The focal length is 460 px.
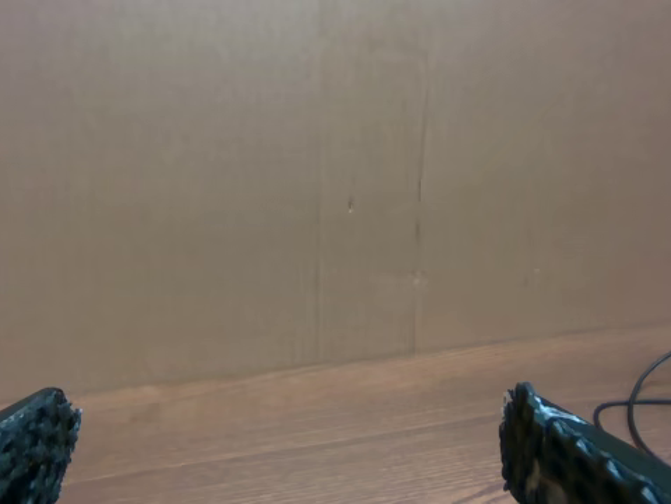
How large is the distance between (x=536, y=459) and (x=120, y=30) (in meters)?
0.57

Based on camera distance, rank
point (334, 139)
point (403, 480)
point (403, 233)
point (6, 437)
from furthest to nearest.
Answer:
point (403, 233)
point (334, 139)
point (403, 480)
point (6, 437)

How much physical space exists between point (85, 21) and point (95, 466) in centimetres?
48.6

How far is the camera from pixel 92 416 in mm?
531

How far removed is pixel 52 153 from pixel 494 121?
0.57 metres

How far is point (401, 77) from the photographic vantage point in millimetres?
595

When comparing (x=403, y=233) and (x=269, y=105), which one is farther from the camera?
(x=403, y=233)

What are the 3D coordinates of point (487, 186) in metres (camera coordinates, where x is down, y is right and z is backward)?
(-0.092, 0.214, -0.666)

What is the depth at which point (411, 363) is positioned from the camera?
0.67m

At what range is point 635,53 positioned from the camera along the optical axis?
677mm

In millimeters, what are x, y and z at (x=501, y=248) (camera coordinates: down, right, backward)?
(-5, 243, -696)

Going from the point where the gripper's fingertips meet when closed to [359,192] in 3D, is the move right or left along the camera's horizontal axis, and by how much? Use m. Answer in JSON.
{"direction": "right", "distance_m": 0.041}

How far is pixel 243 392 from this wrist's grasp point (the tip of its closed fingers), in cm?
52.5

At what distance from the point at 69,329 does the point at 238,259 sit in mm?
236

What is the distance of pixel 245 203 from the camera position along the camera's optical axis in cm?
57.9

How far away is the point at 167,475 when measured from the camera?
0.45 m

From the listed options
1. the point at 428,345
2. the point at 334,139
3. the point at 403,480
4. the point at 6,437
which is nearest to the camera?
the point at 6,437

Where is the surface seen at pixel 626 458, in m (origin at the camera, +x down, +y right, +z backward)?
(0.030, 0.042, -0.070)

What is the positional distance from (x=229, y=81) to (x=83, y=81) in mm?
168

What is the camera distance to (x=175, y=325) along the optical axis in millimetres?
592

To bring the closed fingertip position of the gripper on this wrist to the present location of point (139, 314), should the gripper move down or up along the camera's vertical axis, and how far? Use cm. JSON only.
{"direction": "down", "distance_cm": 4.8}

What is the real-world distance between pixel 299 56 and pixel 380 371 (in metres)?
0.43

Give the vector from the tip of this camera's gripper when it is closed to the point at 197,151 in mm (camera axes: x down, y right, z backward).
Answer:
(-157, -161, -454)

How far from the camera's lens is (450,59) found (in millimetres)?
607

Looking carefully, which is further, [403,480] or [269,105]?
[269,105]

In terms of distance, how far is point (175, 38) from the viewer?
1.679 feet

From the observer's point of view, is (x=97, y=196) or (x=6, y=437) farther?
(x=97, y=196)
